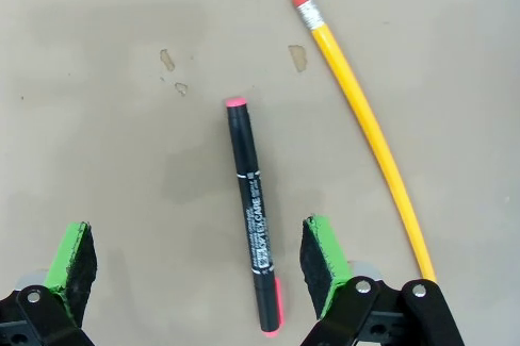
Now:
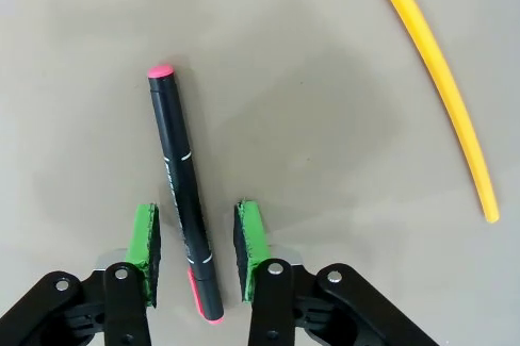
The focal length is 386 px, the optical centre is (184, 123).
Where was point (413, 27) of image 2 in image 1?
[377, 149]
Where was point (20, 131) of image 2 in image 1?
[57, 207]
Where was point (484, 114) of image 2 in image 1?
[423, 208]
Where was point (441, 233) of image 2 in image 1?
hidden
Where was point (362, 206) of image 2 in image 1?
hidden
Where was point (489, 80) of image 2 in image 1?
[428, 184]
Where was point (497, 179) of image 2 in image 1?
[432, 255]
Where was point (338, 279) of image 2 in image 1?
on the gripper
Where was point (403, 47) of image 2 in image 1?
[368, 163]
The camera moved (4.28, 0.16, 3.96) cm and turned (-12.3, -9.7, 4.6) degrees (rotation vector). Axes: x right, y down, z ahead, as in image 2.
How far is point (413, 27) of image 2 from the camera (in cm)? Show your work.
In image 1: (377, 149)
Lens distortion: too large to triangulate
Depth by eye ≈ 11.0 cm
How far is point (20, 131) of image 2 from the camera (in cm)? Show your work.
In image 1: (57, 207)
Lens distortion: too large to triangulate
Depth by eye ≈ 16.1 cm
